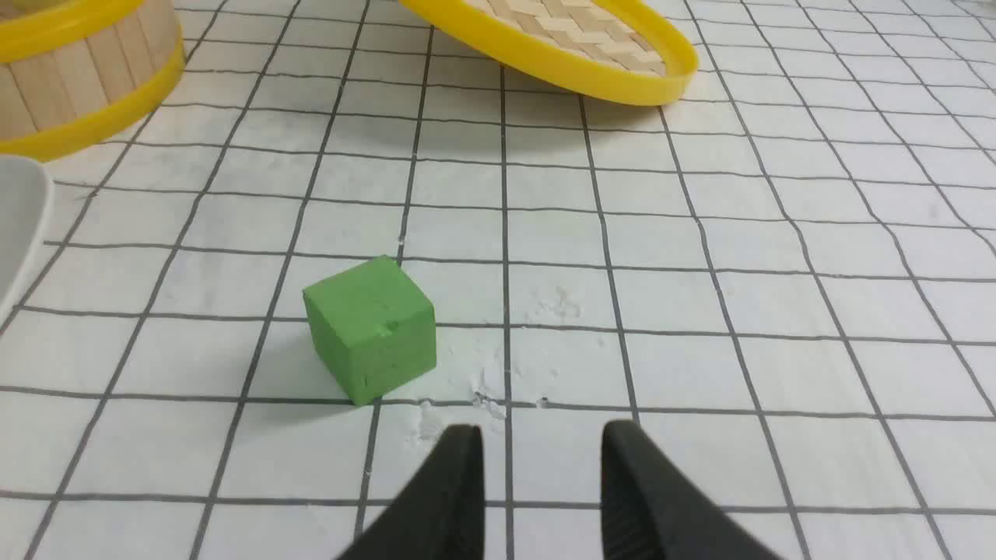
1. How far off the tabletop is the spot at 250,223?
Its height is 0.0 cm.
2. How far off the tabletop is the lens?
It's 21.6 cm up.
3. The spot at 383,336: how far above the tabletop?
It's 3.2 cm up.
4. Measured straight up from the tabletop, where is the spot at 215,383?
Its height is 0.0 cm.
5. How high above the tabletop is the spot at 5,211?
It's 1.6 cm up.
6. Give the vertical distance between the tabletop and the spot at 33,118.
It's 2.3 cm up.
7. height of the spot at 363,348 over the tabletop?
It's 3.0 cm up.
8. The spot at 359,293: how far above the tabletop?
Its height is 3.6 cm.
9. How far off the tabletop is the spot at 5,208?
Its height is 1.6 cm.
